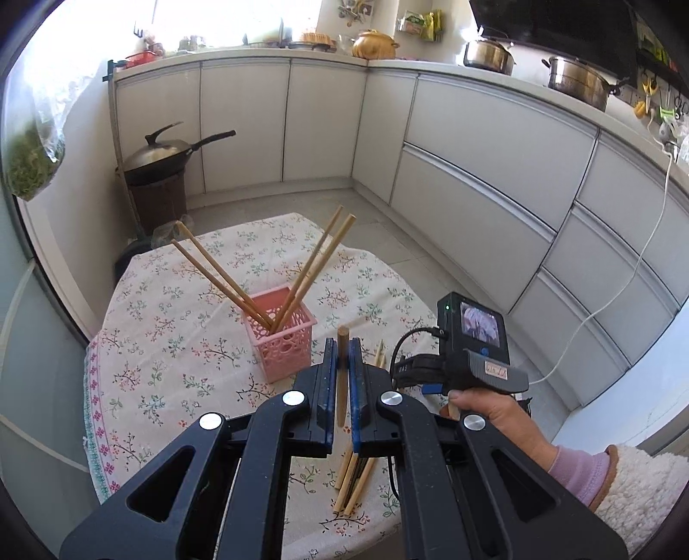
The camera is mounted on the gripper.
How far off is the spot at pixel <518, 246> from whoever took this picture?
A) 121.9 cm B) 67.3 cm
B
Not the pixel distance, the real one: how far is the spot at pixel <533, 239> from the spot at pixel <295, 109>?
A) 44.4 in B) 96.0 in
A
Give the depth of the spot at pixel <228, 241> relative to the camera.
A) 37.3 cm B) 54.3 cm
B
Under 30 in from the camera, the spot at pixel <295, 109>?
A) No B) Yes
A
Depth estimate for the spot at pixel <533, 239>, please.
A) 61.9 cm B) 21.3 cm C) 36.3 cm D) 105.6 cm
A
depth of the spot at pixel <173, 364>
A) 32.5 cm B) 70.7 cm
A
